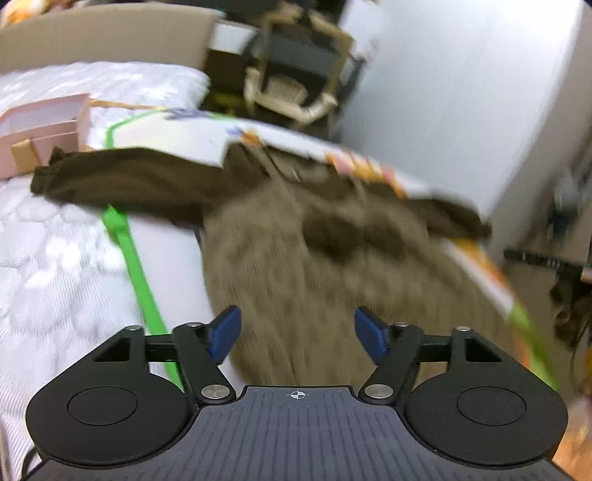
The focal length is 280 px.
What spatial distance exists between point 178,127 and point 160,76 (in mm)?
615

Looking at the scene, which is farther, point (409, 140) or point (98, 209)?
point (409, 140)

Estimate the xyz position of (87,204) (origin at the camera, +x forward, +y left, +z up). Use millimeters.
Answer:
(254, 248, 46)

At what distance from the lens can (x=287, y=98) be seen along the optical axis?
1221mm

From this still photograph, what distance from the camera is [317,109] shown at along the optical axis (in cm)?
119.1

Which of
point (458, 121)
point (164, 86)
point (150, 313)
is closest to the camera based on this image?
point (150, 313)

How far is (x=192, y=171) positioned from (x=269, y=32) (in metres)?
1.219

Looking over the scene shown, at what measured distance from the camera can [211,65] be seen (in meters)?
1.313

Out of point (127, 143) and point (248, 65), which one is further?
point (248, 65)

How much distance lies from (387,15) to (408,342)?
189.5 cm

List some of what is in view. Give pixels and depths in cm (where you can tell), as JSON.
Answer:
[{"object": "beige chair", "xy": [292, 93], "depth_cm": 120.6}, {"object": "white wall", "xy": [463, 93], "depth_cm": 82.6}, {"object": "pink box", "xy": [44, 130]}, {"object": "tan knit sweater", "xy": [296, 266], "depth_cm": 25.3}, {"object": "printed sheet", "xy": [174, 259], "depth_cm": 25.2}]

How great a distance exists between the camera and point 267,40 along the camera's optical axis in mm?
1106

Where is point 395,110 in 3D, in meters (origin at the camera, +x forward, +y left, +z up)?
(1.215, -0.502, 0.675)

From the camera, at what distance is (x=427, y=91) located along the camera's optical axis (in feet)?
3.300

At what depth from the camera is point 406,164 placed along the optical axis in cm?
116.0

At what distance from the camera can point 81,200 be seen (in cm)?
25.0

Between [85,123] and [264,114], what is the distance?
42.20 inches

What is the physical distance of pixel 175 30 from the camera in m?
0.956
